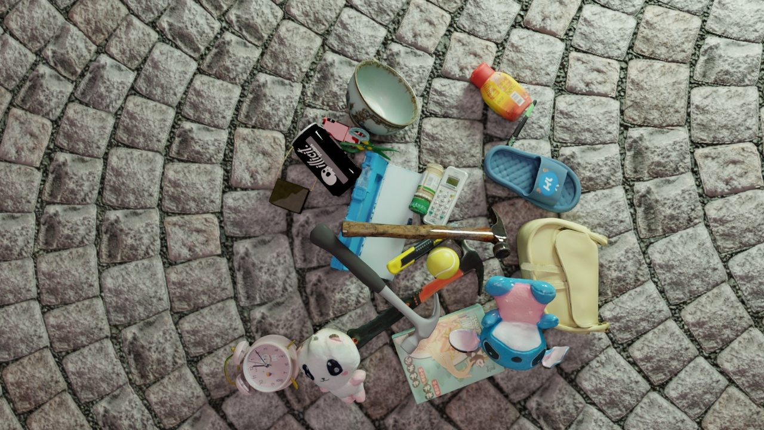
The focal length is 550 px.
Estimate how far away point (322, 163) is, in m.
1.096
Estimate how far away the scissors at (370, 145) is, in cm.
113.1
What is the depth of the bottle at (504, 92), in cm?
114.2
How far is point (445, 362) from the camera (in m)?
1.096
